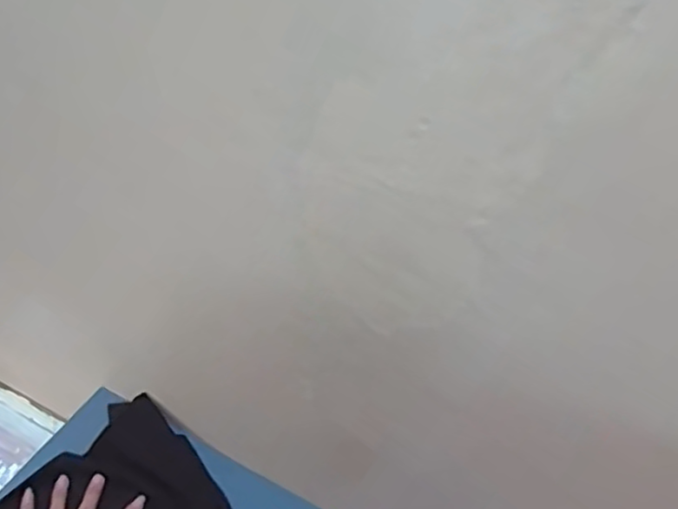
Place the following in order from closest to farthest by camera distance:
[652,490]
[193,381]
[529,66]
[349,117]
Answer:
[529,66] → [349,117] → [652,490] → [193,381]

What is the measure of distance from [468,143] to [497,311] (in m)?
0.149

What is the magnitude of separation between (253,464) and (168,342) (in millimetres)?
172

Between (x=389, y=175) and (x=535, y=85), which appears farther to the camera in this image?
(x=389, y=175)

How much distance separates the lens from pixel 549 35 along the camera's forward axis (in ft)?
1.375

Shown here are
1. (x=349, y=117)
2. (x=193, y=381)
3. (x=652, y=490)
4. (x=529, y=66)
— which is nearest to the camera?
(x=529, y=66)

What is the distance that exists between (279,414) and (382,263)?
0.275 metres

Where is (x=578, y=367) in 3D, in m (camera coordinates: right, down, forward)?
(0.201, 0.099, 0.642)

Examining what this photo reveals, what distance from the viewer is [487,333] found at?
57.3cm

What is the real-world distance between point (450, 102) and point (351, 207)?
11.4 centimetres

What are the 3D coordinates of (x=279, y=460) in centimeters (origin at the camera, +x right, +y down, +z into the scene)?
(-6.9, 23.0, 76.7)

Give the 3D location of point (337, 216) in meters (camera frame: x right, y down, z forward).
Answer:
(-0.004, -0.029, 0.549)

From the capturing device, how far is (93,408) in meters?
0.828

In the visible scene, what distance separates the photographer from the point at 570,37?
0.414 metres

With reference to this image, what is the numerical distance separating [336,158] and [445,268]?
0.371ft

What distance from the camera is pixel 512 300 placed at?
0.549 m

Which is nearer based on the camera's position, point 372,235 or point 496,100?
point 496,100

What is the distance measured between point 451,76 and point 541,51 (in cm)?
5.3

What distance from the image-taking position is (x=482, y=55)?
440 mm

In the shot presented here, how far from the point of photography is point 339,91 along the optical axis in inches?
19.20

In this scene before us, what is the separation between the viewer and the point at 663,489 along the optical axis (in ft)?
2.277

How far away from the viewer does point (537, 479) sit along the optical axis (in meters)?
0.703

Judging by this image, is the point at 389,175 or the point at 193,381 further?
the point at 193,381
